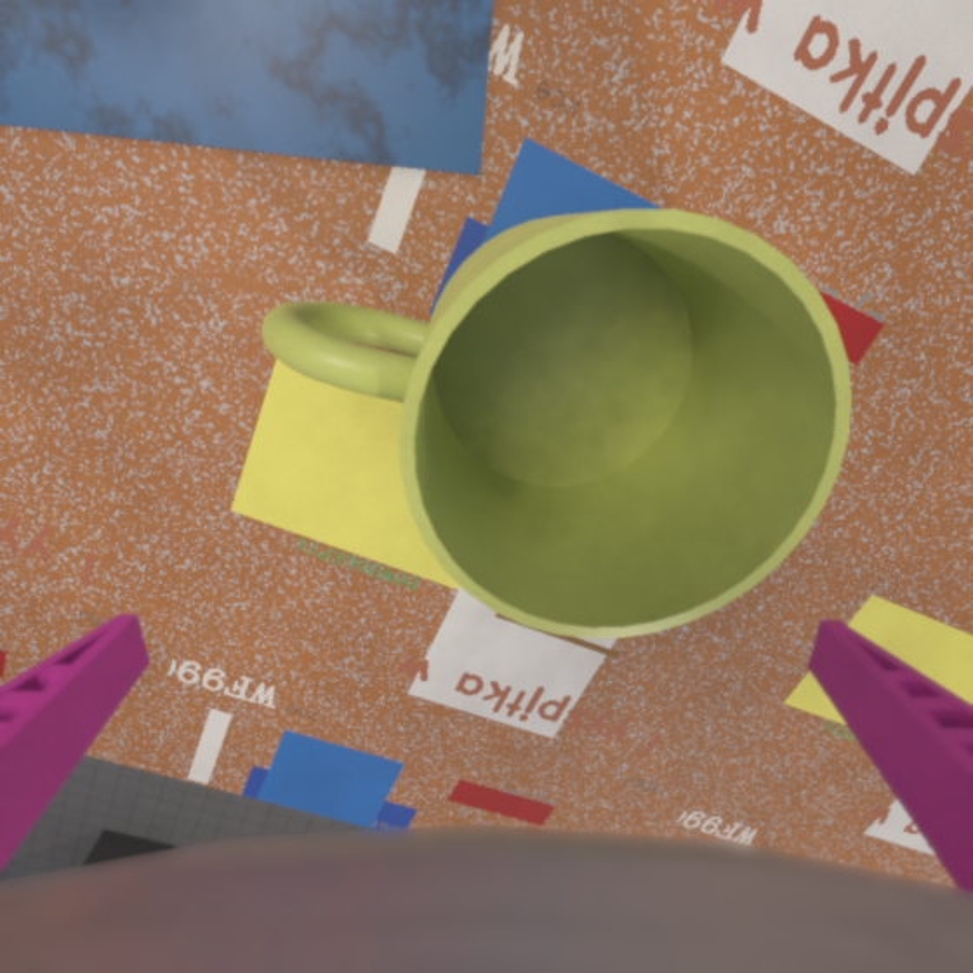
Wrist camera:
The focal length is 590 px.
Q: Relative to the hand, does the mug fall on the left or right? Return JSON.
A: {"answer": "right"}
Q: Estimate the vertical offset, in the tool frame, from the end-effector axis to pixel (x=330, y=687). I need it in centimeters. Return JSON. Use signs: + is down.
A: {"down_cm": 12.1}
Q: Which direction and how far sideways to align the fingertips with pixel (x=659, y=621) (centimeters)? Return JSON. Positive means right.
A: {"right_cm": 4.1}
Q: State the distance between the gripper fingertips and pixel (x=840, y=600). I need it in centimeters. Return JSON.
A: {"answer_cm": 21.3}
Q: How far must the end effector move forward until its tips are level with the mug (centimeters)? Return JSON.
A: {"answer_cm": 12.5}
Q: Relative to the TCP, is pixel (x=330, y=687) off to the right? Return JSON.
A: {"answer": false}
